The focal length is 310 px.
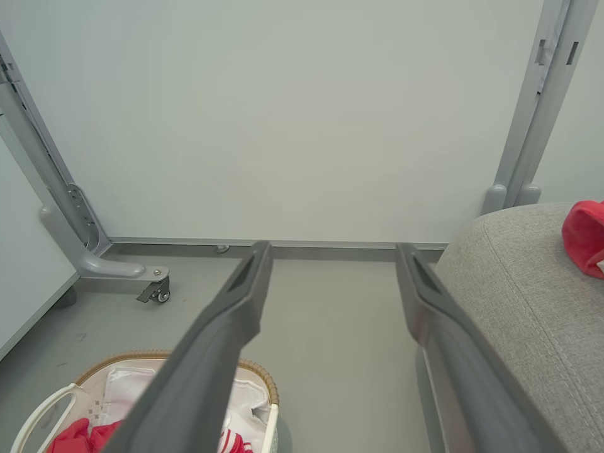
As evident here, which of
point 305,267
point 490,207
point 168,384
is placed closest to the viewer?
point 168,384

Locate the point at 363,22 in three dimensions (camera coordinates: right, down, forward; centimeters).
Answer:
(10.1, -33.3, 49.0)

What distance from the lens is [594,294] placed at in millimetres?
233

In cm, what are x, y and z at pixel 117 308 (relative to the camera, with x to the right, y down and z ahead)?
(-43.3, 19.4, 74.5)

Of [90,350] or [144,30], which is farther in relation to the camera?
[90,350]

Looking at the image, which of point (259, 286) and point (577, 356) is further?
point (577, 356)

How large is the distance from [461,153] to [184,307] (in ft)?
2.25

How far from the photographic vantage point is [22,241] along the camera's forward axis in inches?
23.87

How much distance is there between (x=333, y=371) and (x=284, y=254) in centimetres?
35.6

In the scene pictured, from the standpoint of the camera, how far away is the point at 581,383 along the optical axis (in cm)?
19.7

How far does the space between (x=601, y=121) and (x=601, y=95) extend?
49 millimetres

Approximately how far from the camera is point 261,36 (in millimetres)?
524

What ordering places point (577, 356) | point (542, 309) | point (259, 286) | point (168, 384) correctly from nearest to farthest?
point (168, 384) → point (259, 286) → point (577, 356) → point (542, 309)

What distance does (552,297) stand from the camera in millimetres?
250

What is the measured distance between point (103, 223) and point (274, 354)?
56.9 centimetres

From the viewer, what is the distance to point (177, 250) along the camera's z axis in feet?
2.97

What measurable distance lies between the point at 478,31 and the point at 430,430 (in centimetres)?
64.3

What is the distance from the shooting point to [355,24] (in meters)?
0.49

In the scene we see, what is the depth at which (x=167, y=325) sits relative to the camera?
0.69 meters

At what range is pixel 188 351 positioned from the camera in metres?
0.07

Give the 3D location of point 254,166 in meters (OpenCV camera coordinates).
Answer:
(-0.100, -0.128, 0.667)

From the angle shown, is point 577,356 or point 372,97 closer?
point 577,356

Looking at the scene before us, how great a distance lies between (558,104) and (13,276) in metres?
1.05
